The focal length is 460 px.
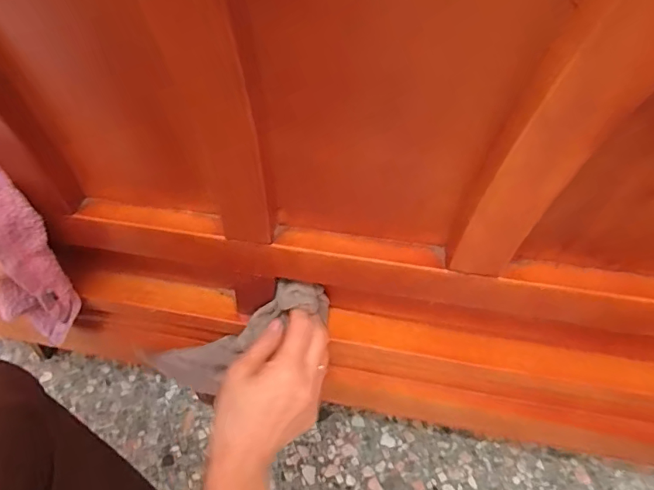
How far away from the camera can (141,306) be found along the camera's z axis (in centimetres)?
46.5

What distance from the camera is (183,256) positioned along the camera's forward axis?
0.41 meters

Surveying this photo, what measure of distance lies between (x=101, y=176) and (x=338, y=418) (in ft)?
1.84

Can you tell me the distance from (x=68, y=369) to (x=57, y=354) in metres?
0.04

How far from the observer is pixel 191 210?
1.265 ft

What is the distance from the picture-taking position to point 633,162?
268mm

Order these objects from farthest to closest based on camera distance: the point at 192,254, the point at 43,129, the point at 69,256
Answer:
1. the point at 69,256
2. the point at 192,254
3. the point at 43,129

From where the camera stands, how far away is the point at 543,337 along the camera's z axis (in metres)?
0.46

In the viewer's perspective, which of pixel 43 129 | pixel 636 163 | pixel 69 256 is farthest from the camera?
pixel 69 256

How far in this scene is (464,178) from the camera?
30.5cm

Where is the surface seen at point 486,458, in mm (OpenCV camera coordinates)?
(240, 325, 746)

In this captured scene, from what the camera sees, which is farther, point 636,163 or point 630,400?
point 630,400

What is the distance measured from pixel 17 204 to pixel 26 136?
0.06 m

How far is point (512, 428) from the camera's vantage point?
1.730 feet

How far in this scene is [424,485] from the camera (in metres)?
0.71

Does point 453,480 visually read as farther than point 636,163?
Yes

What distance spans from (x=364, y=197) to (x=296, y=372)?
155 mm

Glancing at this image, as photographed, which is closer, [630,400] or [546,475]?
[630,400]

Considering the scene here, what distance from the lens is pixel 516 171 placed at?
0.26m

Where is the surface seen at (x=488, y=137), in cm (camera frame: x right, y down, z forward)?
(9.7, -6.6, 28.5)

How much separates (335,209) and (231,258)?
0.10 m

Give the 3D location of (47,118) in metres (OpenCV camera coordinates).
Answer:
(-0.215, -0.097, 0.331)

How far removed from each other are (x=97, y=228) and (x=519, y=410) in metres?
0.45
